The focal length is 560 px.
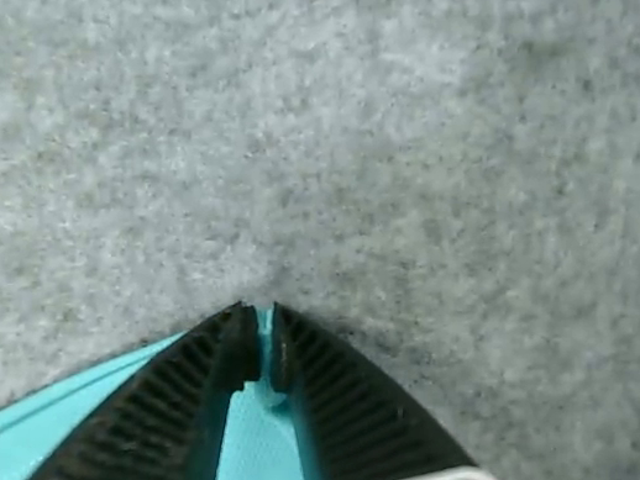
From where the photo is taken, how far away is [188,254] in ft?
0.453

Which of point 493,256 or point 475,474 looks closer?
point 475,474

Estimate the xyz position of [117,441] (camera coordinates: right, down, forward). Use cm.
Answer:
(-3.2, 3.2, 8.9)

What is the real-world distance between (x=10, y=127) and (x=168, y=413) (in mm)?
88

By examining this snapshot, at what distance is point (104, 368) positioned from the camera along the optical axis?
5.60 inches

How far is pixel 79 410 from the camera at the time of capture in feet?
0.454

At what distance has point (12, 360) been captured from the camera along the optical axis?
14.6cm

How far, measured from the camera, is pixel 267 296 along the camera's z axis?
0.138 m

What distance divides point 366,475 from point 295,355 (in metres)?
0.034

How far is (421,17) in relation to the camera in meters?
0.125

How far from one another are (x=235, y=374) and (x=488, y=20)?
93mm

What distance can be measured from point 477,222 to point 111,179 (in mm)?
88

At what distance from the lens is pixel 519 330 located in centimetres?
13.2

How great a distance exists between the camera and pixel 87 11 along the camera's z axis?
13.2cm

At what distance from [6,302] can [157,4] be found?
8.5cm

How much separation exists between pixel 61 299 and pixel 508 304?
0.363 feet

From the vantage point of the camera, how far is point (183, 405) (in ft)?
0.320

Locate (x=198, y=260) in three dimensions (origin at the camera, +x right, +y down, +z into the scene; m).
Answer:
(-0.030, 0.005, 0.138)

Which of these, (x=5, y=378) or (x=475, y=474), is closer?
(x=475, y=474)

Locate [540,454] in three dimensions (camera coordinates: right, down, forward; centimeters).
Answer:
(5.3, 5.1, 13.6)
